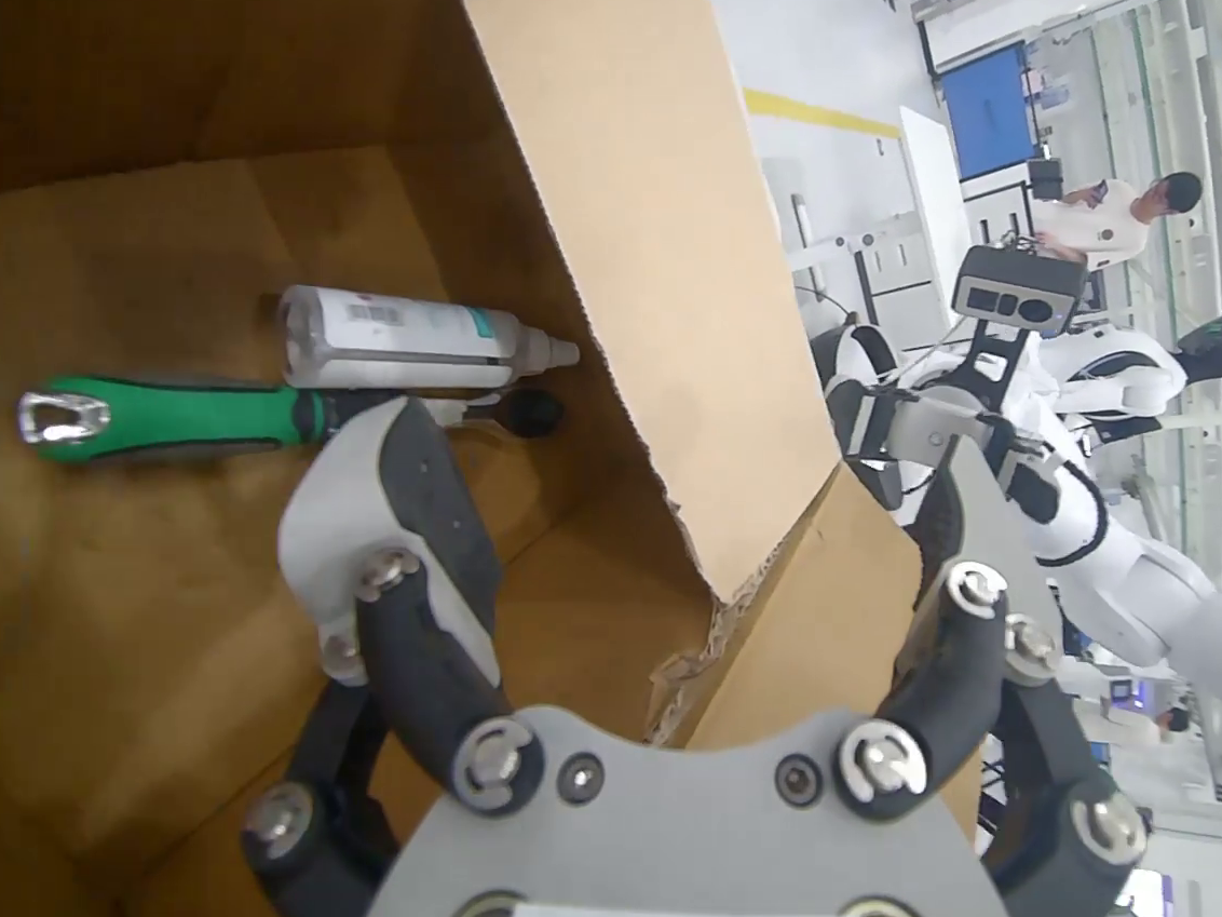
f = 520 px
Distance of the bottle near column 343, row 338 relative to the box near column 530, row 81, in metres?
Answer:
0.116 m
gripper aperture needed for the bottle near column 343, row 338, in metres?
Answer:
0.036 m
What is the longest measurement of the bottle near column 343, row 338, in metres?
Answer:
0.117 m
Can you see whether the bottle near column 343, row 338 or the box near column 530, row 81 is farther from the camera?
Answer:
the bottle
